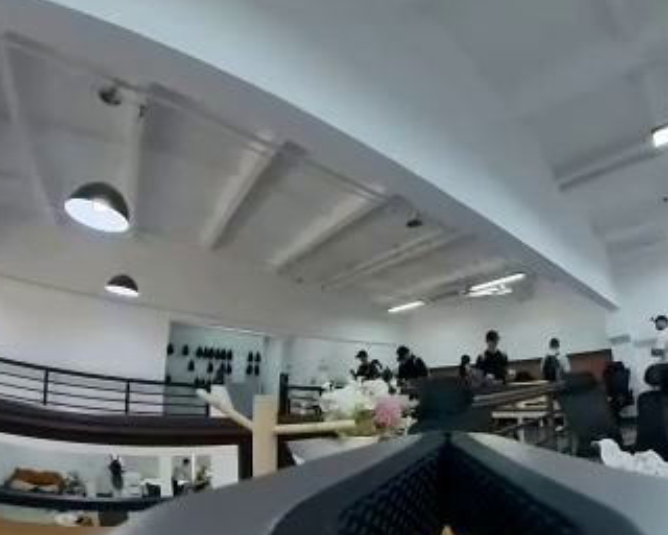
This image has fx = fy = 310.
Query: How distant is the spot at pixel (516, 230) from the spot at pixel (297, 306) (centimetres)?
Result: 558.5
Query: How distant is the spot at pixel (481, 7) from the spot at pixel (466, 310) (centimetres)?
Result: 537.4
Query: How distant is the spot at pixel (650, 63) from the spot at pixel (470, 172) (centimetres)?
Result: 213.5
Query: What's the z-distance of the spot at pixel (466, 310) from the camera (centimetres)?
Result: 601.0
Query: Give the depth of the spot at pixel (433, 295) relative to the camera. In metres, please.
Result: 6.206
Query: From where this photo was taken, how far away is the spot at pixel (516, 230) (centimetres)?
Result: 207.1
